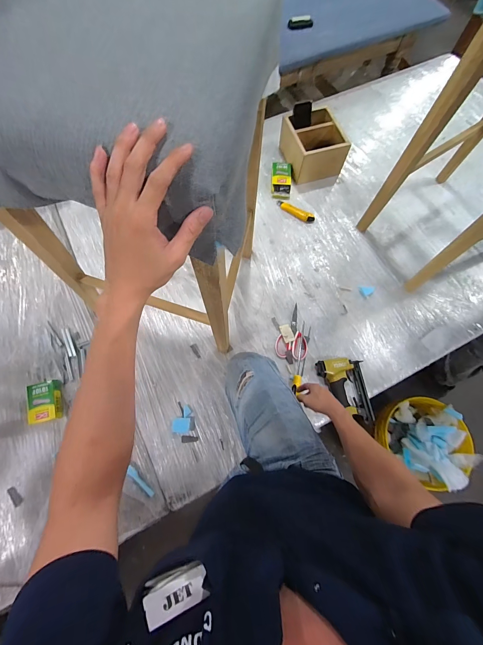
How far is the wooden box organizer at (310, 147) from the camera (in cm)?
115.6
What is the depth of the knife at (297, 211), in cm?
112.1
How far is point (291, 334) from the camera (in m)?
0.94
